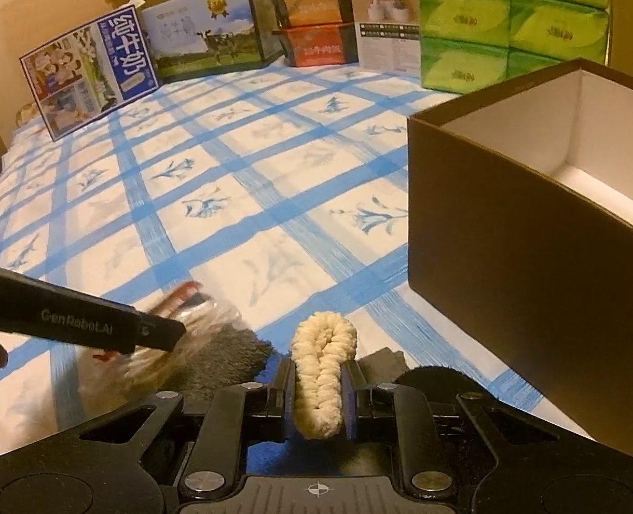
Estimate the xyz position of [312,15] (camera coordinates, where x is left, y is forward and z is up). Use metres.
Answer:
(0.007, 0.623, 0.448)

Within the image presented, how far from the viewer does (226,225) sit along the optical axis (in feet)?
1.09

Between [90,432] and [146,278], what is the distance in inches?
9.93

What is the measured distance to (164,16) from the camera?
2.265ft

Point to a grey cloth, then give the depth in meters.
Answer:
(225, 353), 0.198 meters

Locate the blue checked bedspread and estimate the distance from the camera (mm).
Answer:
(215,167), 420 mm

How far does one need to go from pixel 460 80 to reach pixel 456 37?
2.49 inches

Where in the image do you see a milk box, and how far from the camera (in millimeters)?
[85, 68], 659 millimeters

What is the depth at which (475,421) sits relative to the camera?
7.3 cm

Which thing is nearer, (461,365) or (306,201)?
(461,365)

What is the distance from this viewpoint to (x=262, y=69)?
0.72m

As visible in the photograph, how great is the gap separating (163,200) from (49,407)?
0.24 m

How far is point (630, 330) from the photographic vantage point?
4.47 inches

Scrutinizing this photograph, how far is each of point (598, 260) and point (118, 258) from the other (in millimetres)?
357

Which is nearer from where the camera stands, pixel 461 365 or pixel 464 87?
pixel 461 365

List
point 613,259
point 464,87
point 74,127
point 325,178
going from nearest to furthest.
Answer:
point 613,259
point 325,178
point 464,87
point 74,127

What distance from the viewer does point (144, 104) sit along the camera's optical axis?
70.7 centimetres

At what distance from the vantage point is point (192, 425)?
81 millimetres

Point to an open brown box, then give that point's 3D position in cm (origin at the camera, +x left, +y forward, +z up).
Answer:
[526,255], at (-9.0, 15.0, 0.2)

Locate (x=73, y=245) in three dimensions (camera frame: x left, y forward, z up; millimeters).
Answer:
(260, 360, 16)

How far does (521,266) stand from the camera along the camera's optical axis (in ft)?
0.51
